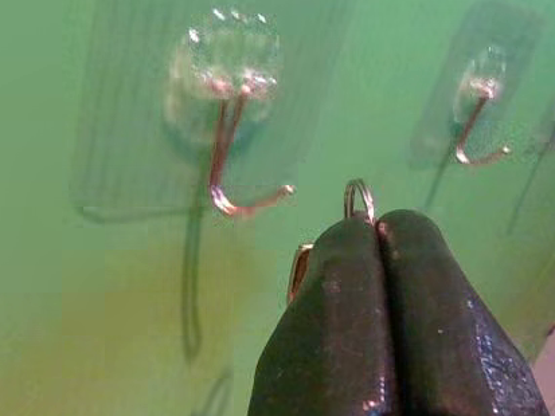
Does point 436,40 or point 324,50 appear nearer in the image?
point 324,50

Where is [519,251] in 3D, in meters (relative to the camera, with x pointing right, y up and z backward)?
(0.150, -0.027, -0.328)

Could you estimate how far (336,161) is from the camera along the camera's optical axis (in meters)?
0.16

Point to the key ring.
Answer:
(359, 200)

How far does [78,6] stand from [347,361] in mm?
74

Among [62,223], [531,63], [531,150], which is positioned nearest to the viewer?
[62,223]

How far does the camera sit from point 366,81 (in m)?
0.15

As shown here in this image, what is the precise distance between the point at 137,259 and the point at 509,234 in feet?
0.76

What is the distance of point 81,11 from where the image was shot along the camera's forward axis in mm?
95

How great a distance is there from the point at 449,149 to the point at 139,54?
130 mm

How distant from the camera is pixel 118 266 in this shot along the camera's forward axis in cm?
13.1

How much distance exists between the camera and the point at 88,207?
0.385 ft

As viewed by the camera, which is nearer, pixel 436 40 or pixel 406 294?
pixel 406 294

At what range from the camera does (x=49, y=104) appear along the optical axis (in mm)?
100

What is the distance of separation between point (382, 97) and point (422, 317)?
104mm

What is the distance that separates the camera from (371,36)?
142 millimetres

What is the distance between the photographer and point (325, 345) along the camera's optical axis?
0.206ft

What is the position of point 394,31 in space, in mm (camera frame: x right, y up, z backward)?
(32, 49, -146)
